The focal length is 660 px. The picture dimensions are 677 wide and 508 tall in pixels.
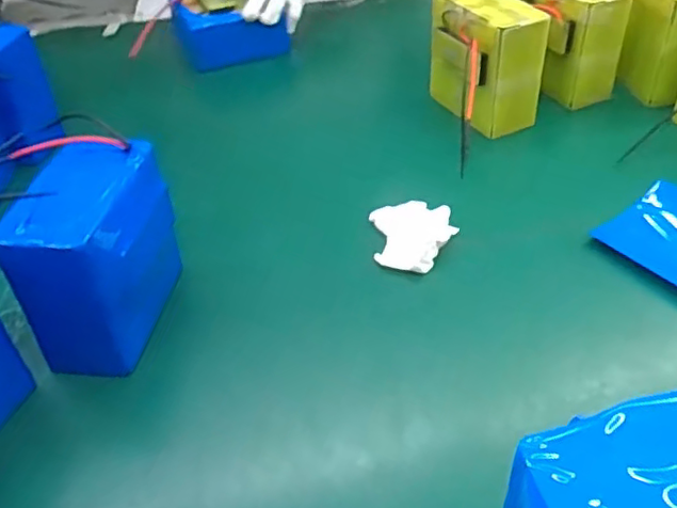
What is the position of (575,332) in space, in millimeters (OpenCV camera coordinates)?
(225, 74, 617)

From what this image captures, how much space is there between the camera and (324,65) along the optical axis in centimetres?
104.5

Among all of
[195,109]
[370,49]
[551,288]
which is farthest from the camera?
[370,49]

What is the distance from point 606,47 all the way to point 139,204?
1.958 feet

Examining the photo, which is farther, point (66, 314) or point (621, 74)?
point (621, 74)

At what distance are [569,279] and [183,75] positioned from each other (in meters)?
0.67

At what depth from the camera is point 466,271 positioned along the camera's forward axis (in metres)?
0.65

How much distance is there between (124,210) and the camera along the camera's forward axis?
0.51m

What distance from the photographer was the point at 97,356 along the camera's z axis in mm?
544

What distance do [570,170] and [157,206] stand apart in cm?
46.9

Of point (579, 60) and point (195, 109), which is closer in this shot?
point (579, 60)

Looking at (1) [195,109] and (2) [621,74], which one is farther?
(1) [195,109]

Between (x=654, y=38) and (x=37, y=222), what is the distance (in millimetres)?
728

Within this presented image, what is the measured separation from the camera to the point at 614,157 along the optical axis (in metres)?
0.76

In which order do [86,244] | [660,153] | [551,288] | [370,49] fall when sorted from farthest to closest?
[370,49], [660,153], [551,288], [86,244]

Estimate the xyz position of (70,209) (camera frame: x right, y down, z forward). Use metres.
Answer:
(-0.198, -0.033, 0.502)

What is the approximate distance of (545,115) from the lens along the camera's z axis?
2.752 ft

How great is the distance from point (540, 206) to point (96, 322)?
0.46 m

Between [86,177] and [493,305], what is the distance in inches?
14.84

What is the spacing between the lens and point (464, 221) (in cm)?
69.0

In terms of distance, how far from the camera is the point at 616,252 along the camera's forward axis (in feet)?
2.16

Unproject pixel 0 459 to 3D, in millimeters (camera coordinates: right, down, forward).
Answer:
(-249, 151, 512)

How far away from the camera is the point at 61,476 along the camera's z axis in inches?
19.69
